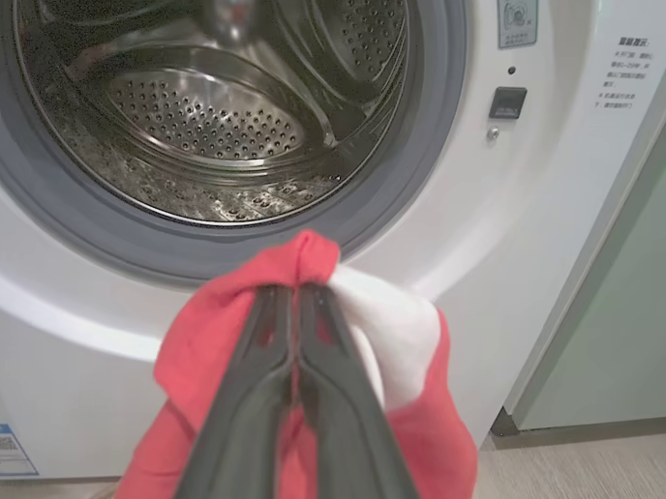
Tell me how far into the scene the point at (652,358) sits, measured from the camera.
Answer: ~21 inches
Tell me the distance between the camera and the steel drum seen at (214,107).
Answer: ~27 inches
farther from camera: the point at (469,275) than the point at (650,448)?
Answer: No
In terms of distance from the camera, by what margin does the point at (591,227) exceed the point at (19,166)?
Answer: ~4 inches
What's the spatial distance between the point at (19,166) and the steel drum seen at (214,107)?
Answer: ~16 inches
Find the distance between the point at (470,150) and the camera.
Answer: ~14 inches
